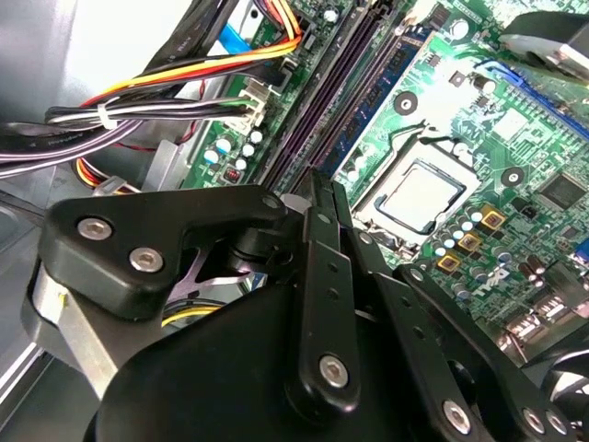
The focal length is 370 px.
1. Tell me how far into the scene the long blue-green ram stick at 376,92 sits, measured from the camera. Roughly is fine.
About 18 cm from the camera.
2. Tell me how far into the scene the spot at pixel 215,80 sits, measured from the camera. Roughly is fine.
About 19 cm from the camera.
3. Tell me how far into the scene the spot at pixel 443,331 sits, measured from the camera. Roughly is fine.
About 11 cm from the camera.
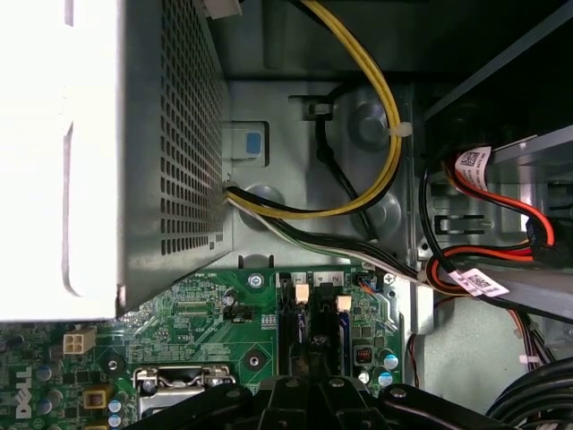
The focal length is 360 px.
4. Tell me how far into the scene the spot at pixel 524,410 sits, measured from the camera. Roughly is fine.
About 14 cm from the camera.
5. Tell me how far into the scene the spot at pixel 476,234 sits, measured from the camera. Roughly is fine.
About 20 cm from the camera.
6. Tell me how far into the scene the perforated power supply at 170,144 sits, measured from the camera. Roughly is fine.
About 8 cm from the camera.
